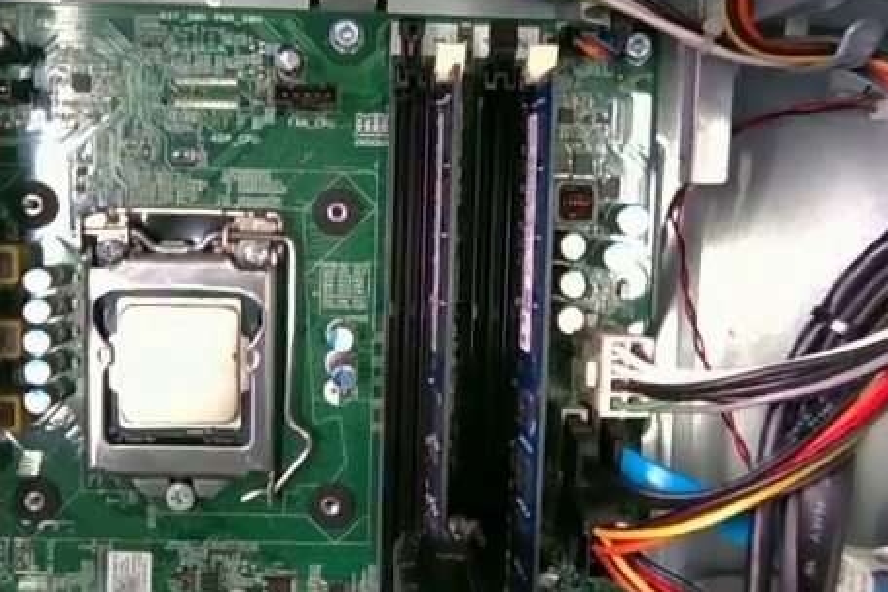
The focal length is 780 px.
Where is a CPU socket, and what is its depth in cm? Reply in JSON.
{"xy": [187, 287], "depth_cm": 18.8}
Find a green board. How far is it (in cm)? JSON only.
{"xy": [148, 108], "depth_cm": 19.1}
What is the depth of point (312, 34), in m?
0.191
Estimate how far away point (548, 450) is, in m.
0.194
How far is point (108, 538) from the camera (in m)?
0.197
